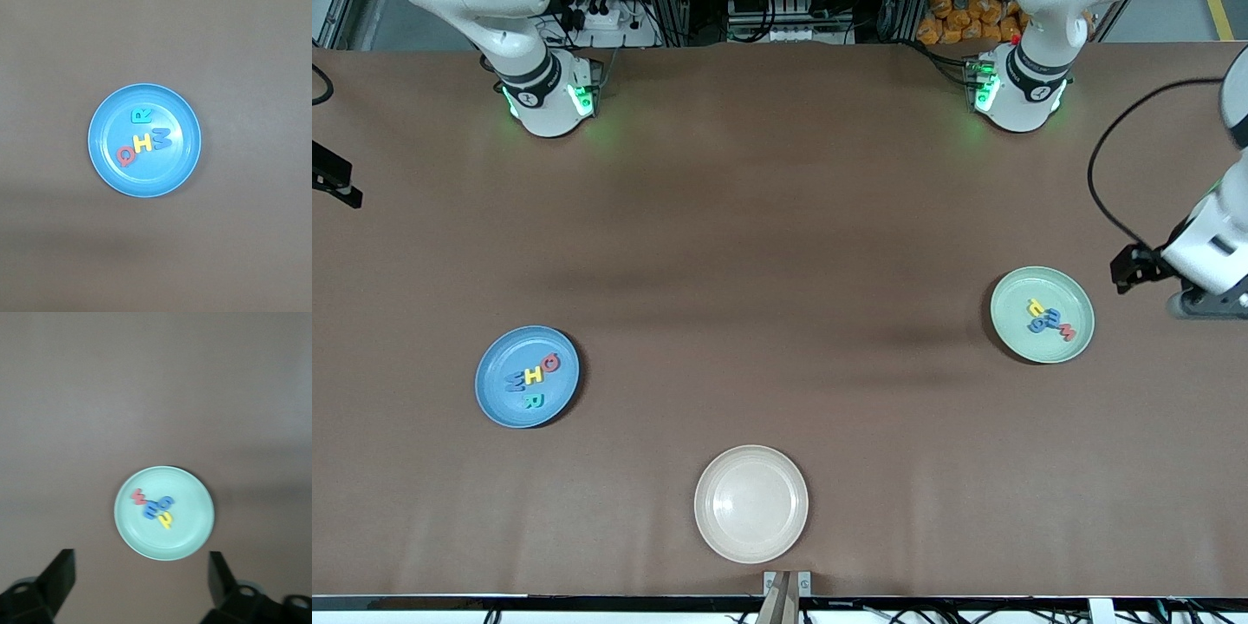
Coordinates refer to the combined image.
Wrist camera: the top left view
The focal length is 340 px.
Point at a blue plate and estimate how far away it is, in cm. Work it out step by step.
Position in the image: (165, 175)
Endpoints: (144, 83), (144, 197)
Apparent size = 197 − 83 = 114 px
Actual size ≈ 19.9 cm
Distance = focal length × actual size ÷ apparent size = 340 × 19.9 ÷ 114 = 59.4 cm
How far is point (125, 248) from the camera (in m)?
0.648
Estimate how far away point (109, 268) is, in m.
0.655
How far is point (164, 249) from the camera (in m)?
0.645
